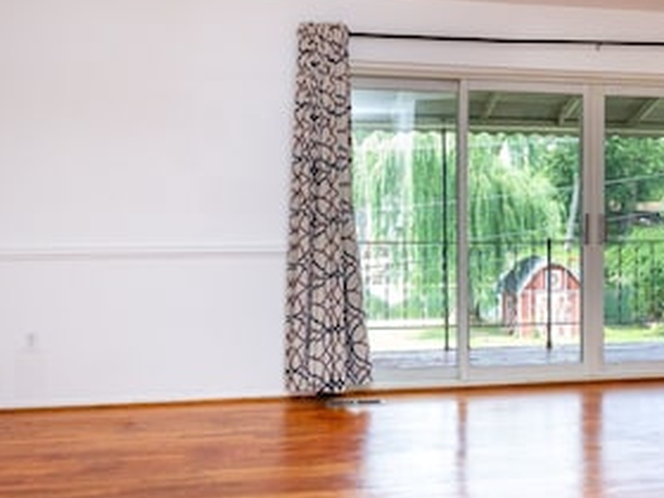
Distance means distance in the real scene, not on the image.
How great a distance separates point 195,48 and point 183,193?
2.79ft

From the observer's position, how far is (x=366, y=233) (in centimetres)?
449

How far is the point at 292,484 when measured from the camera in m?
3.03

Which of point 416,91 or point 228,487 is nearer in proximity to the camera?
point 228,487

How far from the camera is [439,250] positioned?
14.7 feet

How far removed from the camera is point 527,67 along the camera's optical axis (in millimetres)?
4370

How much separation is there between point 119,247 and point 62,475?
143 centimetres

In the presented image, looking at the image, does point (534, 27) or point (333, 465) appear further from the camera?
point (534, 27)

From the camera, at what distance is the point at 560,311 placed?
14.9 ft

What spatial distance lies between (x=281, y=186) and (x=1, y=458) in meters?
1.97

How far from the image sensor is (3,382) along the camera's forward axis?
4.32 metres

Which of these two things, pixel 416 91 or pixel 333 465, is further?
pixel 416 91

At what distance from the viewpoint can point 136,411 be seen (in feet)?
13.9

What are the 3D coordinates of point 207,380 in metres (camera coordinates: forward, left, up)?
(4.37, 0.70, -0.77)

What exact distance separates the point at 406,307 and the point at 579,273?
1156 mm

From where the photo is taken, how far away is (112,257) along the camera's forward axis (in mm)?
4326

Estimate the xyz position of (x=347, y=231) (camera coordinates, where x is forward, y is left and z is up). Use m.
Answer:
(4.23, -0.11, 0.11)

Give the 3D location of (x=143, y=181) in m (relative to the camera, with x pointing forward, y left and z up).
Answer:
(4.33, 1.07, 0.40)

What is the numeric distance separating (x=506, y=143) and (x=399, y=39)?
945 mm

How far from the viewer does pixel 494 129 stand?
4462 mm

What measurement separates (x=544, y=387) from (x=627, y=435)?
39.6 inches
